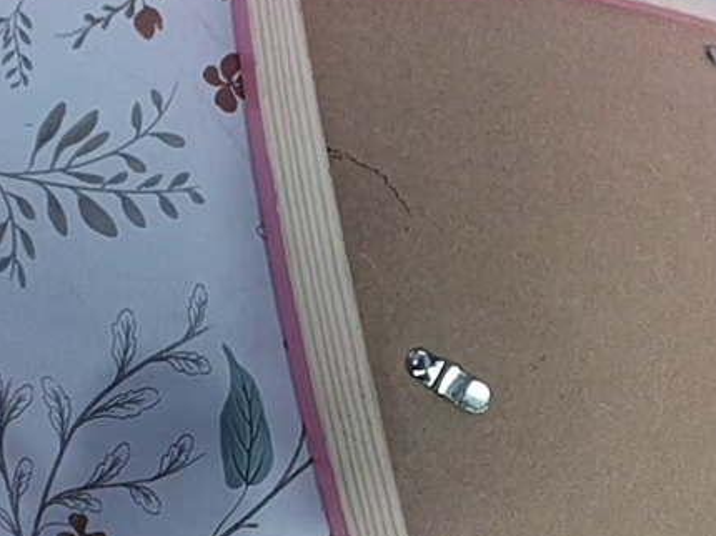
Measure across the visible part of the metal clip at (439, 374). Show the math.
Actual size ≈ 2.5 cm
Endpoints: (408, 354), (487, 405)
Size in the image = √((487 − 408)² + (405 − 354)²) = 94 px
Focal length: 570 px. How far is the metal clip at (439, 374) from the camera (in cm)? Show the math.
Distance = focal length × actual size ÷ size in the image = 570 × 2.5 ÷ 94 = 15.2 cm
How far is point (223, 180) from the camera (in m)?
0.136
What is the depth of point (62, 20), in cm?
11.7
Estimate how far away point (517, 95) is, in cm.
15.9
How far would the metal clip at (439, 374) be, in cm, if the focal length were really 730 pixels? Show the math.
Distance = focal length × actual size ÷ size in the image = 730 × 2.5 ÷ 94 = 19.4 cm
